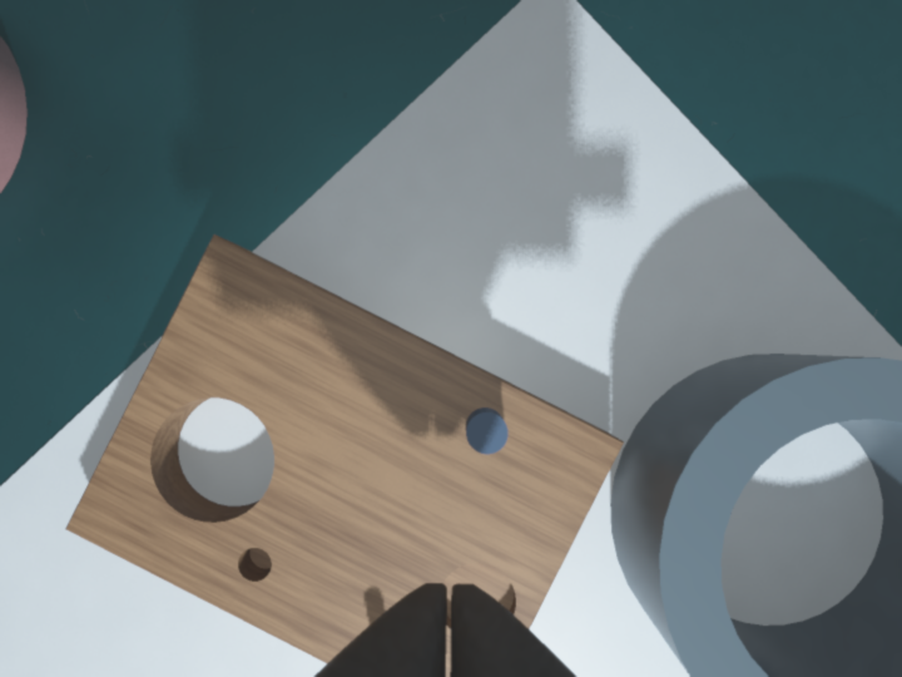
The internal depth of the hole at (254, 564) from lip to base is 0.4 inches.
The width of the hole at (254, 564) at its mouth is 0.4 inches.
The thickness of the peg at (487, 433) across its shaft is 0.5 inches.
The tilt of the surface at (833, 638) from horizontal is 90°.
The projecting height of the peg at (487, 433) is 0.5 inches.
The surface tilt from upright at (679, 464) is 1°.
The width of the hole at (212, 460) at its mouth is 1.5 inches.
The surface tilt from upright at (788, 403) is 90°.
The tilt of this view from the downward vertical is 1°.
